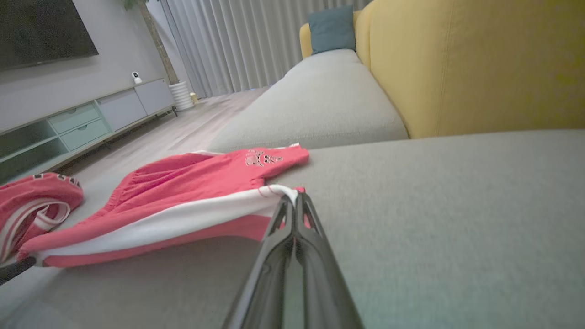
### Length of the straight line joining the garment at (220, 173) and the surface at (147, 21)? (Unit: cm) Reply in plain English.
The Euclidean distance from the garment at (220, 173) to the surface at (147, 21) measures 383 cm.

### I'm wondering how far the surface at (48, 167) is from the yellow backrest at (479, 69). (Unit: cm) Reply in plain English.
The yellow backrest at (479, 69) and the surface at (48, 167) sit about 251 cm from each other.

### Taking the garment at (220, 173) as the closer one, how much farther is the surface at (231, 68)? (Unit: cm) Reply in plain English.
The extra depth of the surface at (231, 68) over the garment at (220, 173) is 328 cm.

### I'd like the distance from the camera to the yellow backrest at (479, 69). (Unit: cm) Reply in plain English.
The photo places the yellow backrest at (479, 69) at a depth of 38 cm.

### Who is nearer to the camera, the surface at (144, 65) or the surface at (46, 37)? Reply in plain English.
Between the surface at (46, 37) and the surface at (144, 65), the nearer to the camera turns out to be the surface at (46, 37).

